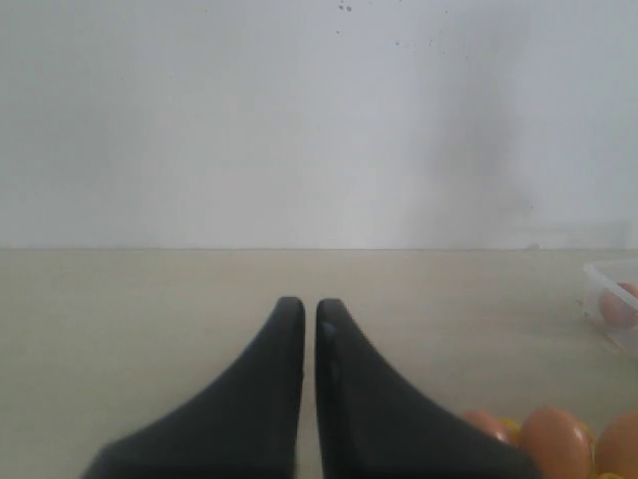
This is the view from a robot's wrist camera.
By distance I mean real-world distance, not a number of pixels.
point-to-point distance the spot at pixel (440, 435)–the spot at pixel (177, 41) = 60.0 cm
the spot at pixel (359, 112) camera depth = 62.9 cm
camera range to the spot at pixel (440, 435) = 6.3 cm
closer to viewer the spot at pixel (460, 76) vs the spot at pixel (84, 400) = the spot at pixel (84, 400)
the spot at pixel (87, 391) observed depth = 42.6 cm
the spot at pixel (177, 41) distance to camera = 57.6 cm
